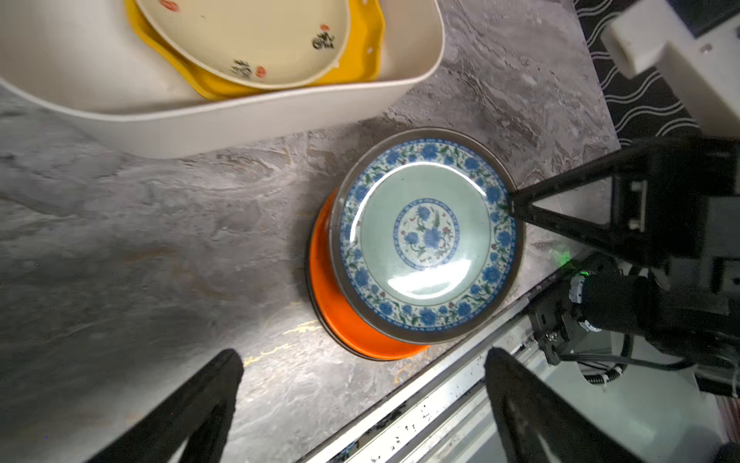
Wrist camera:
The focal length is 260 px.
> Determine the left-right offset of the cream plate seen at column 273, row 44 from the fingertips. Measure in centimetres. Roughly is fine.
left by 7 centimetres
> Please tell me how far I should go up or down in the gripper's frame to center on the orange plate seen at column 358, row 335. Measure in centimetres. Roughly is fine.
down by 8 centimetres
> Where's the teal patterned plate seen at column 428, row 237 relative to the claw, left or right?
right
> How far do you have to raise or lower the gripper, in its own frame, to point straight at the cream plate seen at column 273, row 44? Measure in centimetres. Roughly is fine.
up by 11 centimetres
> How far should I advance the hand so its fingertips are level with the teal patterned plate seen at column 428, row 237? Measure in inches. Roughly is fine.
4 inches
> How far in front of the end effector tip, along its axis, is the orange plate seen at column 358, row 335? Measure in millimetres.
80 millimetres
